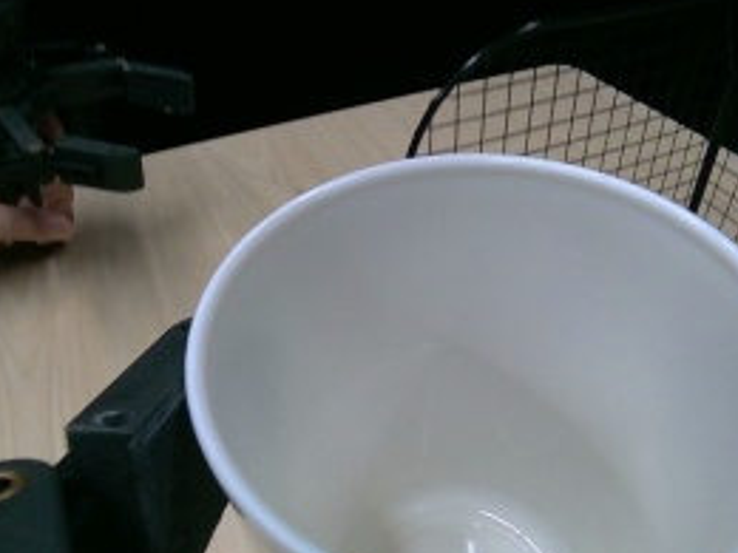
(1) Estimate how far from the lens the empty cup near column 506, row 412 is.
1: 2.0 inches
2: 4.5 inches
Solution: 2
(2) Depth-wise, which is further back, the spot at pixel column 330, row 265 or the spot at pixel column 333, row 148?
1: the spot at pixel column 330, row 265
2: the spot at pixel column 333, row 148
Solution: 2
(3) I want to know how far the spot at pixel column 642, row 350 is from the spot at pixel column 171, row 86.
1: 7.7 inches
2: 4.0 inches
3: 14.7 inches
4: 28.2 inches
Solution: 3
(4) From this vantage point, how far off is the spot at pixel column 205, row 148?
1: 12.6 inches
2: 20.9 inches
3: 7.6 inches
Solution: 2
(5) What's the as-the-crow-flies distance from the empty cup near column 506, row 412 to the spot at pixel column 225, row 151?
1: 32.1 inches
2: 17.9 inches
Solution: 2
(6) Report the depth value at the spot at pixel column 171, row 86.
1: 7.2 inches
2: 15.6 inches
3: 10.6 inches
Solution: 2
